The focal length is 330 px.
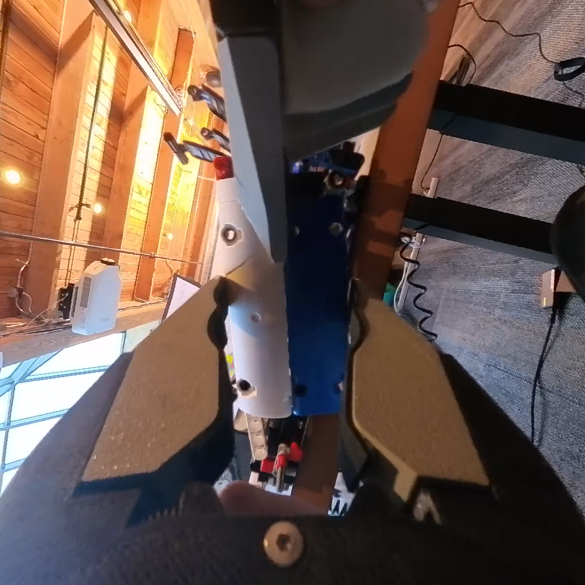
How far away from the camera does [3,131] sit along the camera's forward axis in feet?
9.74

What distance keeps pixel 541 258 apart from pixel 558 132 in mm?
206

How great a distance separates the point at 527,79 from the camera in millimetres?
1311

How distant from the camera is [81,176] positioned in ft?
13.24

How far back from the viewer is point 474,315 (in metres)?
1.29

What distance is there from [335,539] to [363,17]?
12.3 centimetres

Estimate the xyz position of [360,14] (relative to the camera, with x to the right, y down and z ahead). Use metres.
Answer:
(0.018, -0.075, 0.096)

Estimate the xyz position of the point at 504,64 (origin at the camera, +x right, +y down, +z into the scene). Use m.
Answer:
(0.916, -0.973, 1.524)

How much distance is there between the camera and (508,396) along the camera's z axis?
99.7 cm

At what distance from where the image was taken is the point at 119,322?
448.3 cm

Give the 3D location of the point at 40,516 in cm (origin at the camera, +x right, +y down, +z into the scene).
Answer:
(-4.3, 3.9, 5.3)

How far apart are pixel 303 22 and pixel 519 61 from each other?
5.891 feet

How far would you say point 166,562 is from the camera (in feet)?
0.15

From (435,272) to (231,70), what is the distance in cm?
181.8

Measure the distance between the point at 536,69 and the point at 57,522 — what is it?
1.75 meters

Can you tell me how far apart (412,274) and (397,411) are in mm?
2066

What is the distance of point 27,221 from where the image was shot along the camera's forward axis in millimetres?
3381

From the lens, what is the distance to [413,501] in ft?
0.20
